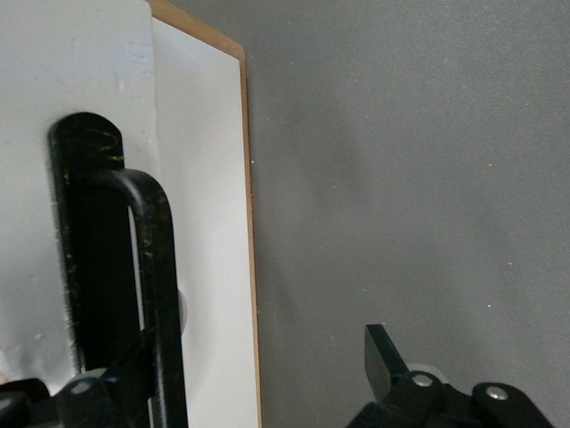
In the plane normal to the approach direction, the tool must move to align with the handle at (156, 268) by 37 mm left and 47 mm up.
The handle at (156, 268) is at a depth of 123 mm.
